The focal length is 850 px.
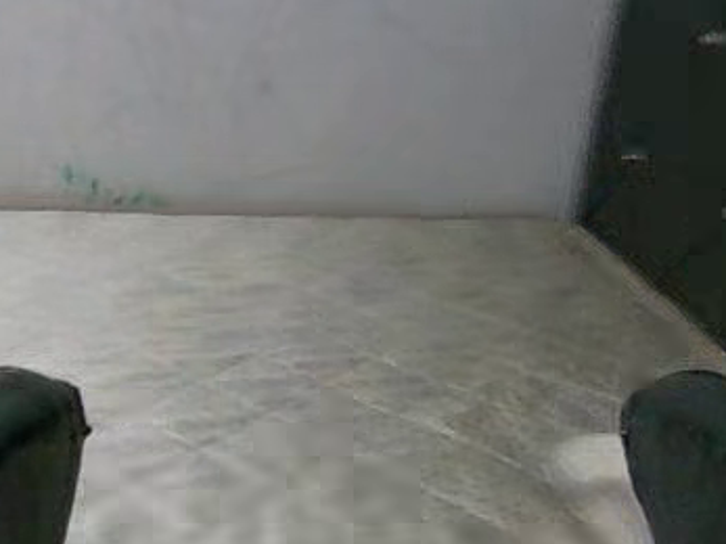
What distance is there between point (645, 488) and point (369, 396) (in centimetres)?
80.5

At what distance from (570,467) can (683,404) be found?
680mm

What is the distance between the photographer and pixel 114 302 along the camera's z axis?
1048 millimetres

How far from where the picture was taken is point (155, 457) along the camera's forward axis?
76.5cm

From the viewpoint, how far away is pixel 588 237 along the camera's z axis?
1.39 m

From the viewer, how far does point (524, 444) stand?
0.84 meters

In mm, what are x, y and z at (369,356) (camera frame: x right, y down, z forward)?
(7, 98, 976)

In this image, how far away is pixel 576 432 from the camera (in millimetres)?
873

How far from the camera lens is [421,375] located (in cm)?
95.1

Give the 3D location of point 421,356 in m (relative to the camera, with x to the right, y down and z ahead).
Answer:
(0.067, 0.099, 0.987)

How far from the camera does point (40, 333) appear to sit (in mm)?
958

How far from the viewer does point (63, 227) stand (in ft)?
4.15

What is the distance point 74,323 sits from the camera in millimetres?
986

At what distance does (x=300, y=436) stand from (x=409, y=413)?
0.406 feet

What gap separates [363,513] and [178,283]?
0.50m

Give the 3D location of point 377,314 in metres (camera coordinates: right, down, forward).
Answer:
(0.018, 0.056, 1.081)

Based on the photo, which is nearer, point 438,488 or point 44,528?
point 44,528

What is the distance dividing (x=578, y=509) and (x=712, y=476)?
68.9 cm

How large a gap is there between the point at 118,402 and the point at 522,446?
40.4 cm
